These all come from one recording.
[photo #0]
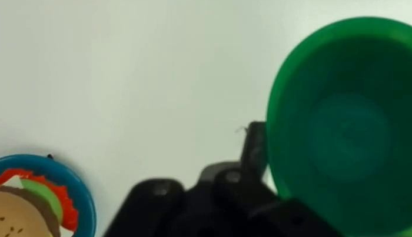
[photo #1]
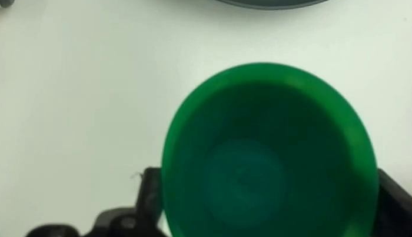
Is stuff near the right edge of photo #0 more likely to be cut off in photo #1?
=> no
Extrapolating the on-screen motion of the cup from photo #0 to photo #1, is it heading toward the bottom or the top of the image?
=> the bottom
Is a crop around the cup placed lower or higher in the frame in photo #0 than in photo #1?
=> higher
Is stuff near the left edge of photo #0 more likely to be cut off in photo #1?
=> yes
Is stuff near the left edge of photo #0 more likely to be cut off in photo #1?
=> yes
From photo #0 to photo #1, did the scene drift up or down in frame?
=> down
